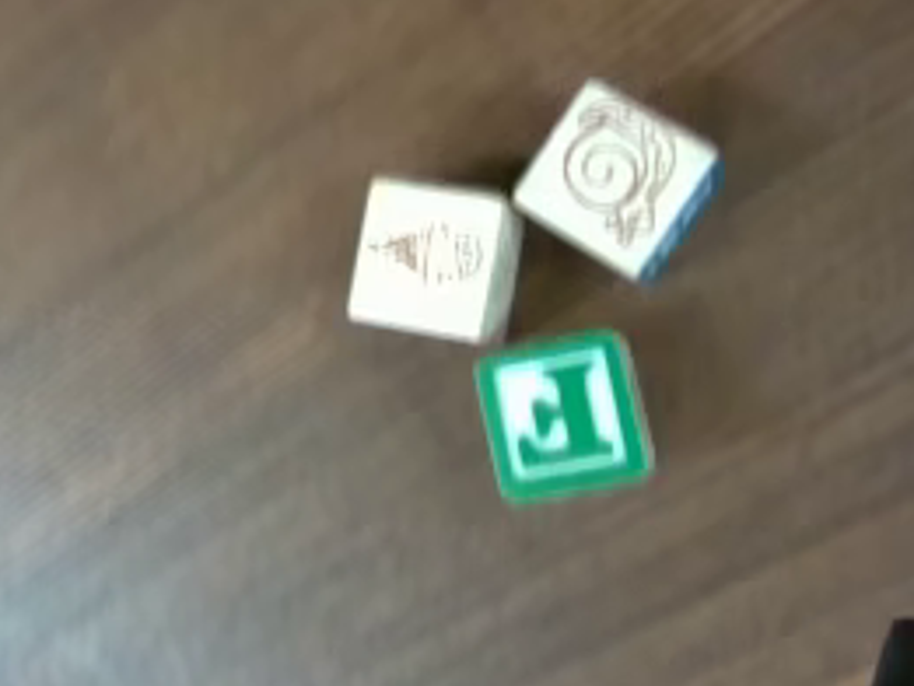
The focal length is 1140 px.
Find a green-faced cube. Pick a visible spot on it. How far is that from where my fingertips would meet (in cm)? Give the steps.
Where the fingertips would meet: at (319, 672), depth ≈ 9.5 cm
Green-faced cube: at (562, 411), depth ≈ 22.6 cm
Ahead = object depth - fingertip depth = 22.6 - 9.5 = 13.1 cm
Right of the fingertips ≈ 4.8 cm
Down from the fingertips ≈ -0.4 cm
Distance = sqrt(ahead^2 + right^2 + down^2) = sqrt(13.1^2 + 4.8^2 + (-0.4)^2) = 14.0 cm
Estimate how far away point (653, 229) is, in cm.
22.4
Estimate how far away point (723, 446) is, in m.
0.244
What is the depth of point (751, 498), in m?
0.241
